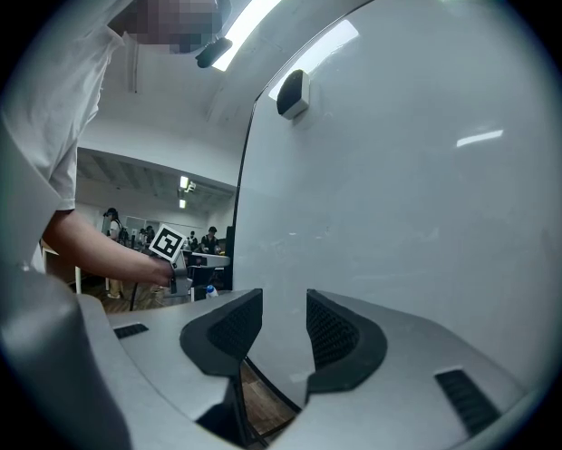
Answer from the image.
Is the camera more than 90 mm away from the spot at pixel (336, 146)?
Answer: Yes
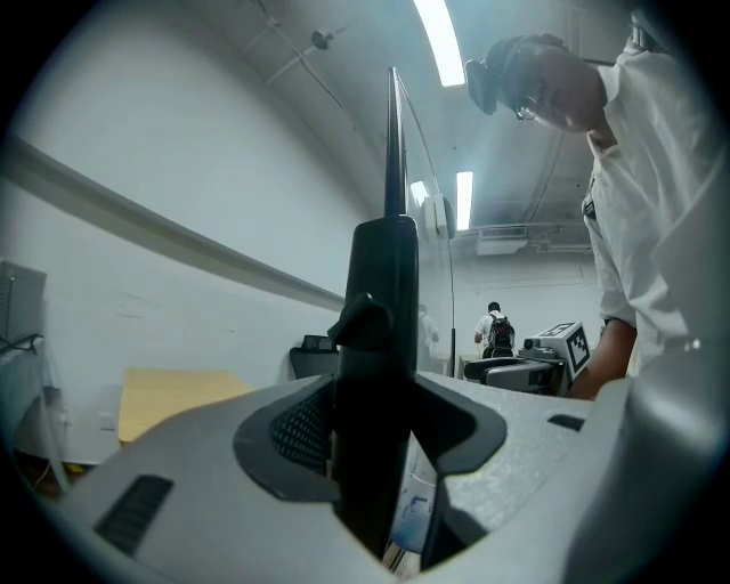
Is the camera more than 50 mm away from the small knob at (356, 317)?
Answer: Yes
